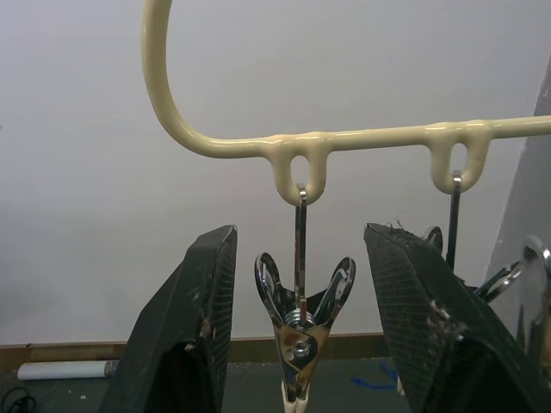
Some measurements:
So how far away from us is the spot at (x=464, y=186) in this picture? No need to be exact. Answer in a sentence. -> Relative to the camera, the spot at (x=464, y=186) sits at a depth of 5 in.
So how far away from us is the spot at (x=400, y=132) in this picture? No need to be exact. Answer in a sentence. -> Relative to the camera, the spot at (x=400, y=132) sits at a depth of 5 in.
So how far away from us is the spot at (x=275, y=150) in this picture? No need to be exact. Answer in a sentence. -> Relative to the camera, the spot at (x=275, y=150) sits at a depth of 4 in.
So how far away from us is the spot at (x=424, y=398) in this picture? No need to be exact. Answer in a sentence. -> Relative to the camera, the spot at (x=424, y=398) sits at a depth of 3 in.
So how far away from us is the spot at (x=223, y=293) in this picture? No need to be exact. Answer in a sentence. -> Relative to the camera, the spot at (x=223, y=293) sits at a depth of 3 in.
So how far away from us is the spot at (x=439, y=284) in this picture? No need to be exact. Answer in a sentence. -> Relative to the camera, the spot at (x=439, y=284) sits at a depth of 3 in.
